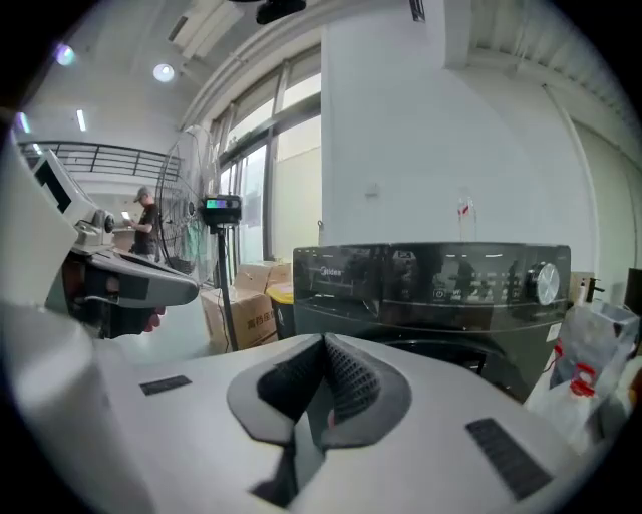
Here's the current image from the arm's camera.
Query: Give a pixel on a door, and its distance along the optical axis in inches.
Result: 452,349, 7 in
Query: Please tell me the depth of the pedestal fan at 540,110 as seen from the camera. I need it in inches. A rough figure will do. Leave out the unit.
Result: Not in the image.
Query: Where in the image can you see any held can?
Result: Not visible.
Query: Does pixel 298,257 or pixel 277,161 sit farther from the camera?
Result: pixel 277,161
